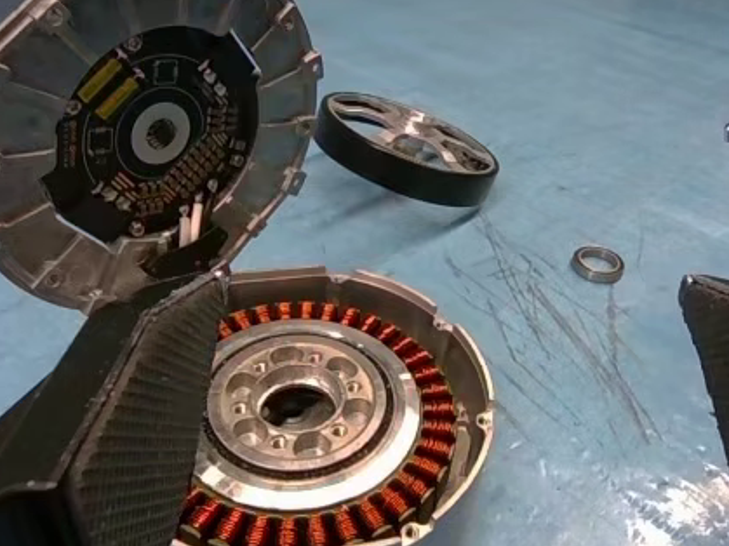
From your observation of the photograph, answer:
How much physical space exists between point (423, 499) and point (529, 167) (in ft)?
0.76

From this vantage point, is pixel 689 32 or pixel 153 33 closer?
pixel 153 33

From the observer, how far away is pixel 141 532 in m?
0.08

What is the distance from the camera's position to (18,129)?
133 millimetres

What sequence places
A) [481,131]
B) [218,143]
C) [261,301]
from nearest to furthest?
[218,143] → [261,301] → [481,131]

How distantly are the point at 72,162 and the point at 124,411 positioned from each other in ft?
0.31

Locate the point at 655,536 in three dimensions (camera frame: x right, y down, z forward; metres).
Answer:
(0.074, 0.067, 0.175)

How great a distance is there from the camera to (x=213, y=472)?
150 mm

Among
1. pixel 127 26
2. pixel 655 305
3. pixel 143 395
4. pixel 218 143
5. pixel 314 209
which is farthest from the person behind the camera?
pixel 314 209

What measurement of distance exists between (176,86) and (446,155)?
15.0cm

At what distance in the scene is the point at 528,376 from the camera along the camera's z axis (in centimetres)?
22.0

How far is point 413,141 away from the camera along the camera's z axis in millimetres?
292

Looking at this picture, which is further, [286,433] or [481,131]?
[481,131]

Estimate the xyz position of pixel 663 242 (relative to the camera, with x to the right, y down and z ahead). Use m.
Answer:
(0.131, -0.013, 0.295)

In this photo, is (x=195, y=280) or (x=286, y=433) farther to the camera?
(x=286, y=433)

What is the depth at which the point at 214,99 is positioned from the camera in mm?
169

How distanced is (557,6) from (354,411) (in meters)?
0.55

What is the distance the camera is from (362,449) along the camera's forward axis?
0.16m

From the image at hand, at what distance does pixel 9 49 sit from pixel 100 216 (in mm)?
47

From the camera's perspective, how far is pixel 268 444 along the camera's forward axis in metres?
0.16

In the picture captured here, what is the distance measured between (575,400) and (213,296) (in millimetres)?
146

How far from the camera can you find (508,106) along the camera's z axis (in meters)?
0.41

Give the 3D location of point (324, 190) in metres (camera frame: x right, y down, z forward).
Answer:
(-0.018, -0.037, 0.308)
